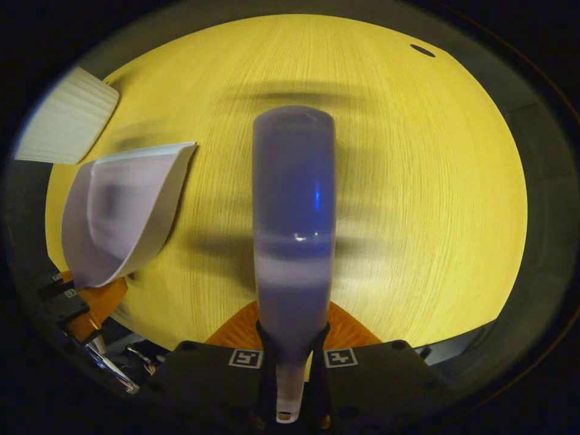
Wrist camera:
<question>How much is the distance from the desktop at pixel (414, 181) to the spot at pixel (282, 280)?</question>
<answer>Around 17.4 centimeters</answer>
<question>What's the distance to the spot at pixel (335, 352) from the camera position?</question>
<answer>Around 6.4 centimeters</answer>
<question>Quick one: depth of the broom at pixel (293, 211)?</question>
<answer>Around 7.8 centimeters</answer>
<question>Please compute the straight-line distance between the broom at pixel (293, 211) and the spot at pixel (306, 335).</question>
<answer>Around 8.0 centimeters</answer>
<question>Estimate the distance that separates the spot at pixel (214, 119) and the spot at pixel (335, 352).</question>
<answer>Around 25.3 centimeters</answer>
